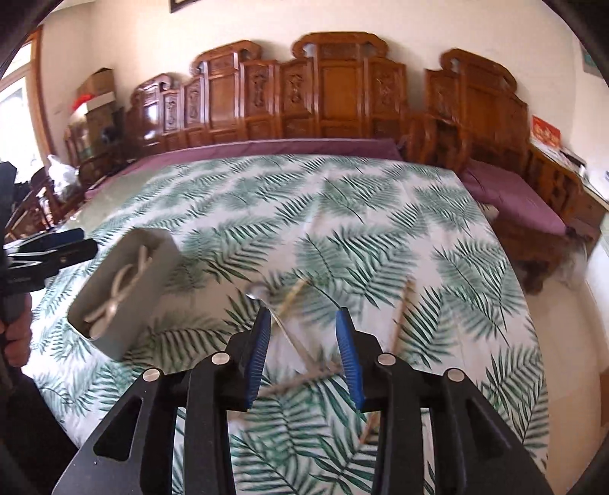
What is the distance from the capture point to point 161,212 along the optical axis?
1.537ft

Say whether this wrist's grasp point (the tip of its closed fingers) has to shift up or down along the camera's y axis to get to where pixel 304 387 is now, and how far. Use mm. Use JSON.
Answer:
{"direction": "down", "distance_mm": 87}

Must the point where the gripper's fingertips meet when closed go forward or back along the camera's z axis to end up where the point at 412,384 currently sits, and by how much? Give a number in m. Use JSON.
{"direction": "back", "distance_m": 0.069}

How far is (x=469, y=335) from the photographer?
0.213 metres

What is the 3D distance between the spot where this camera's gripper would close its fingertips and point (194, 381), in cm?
7.5

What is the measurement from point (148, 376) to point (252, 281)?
0.780 feet

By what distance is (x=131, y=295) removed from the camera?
0.762 feet

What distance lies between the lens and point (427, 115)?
0.557 m

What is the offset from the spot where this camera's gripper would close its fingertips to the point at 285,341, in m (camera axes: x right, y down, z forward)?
(-0.020, 0.053, 0.108)

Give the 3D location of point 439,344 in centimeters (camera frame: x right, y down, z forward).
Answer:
(14.9, 9.6, 21.3)

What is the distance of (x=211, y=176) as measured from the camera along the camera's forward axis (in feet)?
1.897

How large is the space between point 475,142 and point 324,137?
853 millimetres

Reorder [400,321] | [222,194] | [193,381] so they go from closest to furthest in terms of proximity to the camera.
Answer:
[193,381] → [400,321] → [222,194]

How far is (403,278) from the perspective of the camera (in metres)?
0.285

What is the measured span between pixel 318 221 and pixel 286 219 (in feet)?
0.179

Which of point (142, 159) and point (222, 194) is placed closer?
point (222, 194)

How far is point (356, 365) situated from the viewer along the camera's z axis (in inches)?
2.87

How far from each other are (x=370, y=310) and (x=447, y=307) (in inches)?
3.98

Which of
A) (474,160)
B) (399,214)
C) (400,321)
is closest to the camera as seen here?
(400,321)

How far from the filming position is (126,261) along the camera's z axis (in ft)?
1.071

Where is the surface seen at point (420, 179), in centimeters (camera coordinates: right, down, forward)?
(28.3, -18.7, 49.5)

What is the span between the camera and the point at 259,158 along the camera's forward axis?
2.085ft

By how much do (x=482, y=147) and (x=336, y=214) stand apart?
1.165 metres

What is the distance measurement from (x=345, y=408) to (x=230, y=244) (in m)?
0.284

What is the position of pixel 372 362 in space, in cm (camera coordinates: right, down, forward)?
(2.4, 3.7, 7.4)

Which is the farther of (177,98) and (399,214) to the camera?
(177,98)

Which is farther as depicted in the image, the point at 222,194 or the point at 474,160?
the point at 474,160
